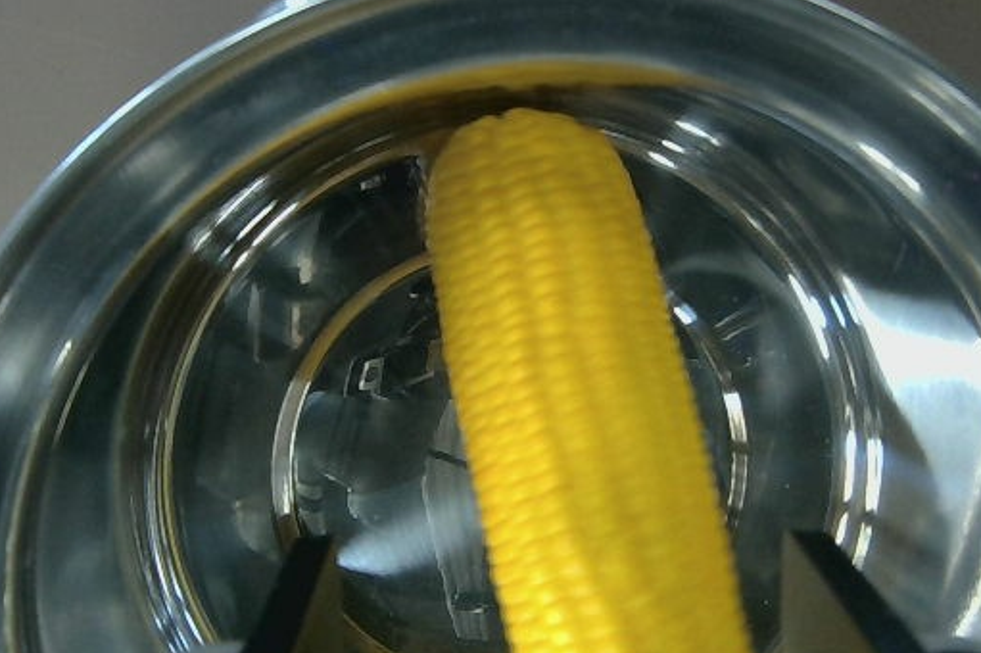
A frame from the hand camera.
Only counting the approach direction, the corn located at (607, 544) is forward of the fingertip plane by 0.02 meters.
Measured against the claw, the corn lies right.
